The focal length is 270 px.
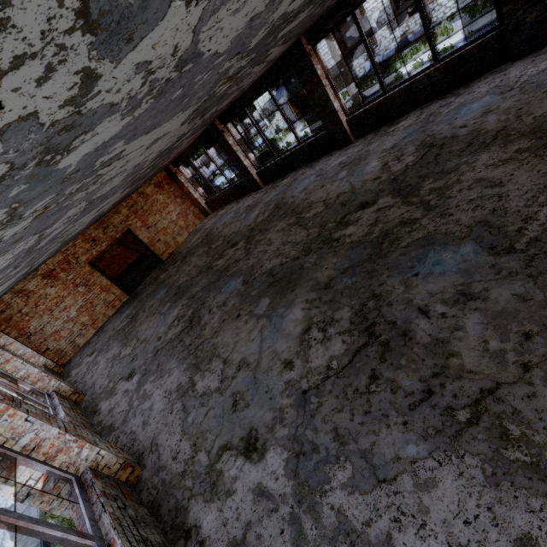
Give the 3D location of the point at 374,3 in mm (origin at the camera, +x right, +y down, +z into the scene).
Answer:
(7534, -20058, 20344)

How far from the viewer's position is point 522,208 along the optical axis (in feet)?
10.2

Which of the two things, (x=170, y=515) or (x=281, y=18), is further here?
(x=281, y=18)

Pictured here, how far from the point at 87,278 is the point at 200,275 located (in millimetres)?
6469

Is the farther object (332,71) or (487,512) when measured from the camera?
(332,71)

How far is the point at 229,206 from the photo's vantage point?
13703mm

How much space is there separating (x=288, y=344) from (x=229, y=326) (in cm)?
172

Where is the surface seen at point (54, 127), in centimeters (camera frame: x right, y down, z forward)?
(-143, -95, 179)

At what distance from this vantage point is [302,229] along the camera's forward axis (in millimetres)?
6383

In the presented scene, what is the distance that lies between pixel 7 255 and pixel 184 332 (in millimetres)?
3315

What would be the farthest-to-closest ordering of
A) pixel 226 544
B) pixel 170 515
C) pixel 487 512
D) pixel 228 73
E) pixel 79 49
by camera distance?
pixel 228 73 → pixel 170 515 → pixel 226 544 → pixel 487 512 → pixel 79 49

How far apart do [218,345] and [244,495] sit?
2.52 m

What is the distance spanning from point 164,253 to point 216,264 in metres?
6.90

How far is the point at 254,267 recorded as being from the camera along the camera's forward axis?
254 inches

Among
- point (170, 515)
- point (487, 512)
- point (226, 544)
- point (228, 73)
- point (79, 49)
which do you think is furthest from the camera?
point (228, 73)

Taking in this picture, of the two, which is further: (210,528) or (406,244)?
(406,244)

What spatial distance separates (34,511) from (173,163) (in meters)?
13.6

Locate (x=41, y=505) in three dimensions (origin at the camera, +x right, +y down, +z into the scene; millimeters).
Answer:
(-2615, 2615, 3082)

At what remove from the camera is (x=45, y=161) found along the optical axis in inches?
84.8

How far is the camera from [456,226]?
3.53 meters

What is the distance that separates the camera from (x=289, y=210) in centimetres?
786

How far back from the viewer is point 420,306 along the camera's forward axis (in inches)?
119

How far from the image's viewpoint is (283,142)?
89.3ft
